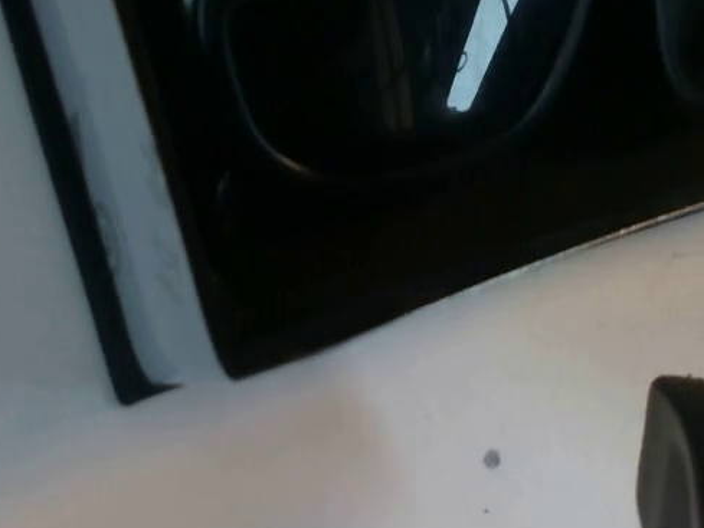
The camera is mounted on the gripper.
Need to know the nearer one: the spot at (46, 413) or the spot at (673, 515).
the spot at (673, 515)
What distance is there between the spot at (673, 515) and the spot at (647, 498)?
about 1.4 cm
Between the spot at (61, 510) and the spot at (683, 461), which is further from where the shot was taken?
the spot at (61, 510)
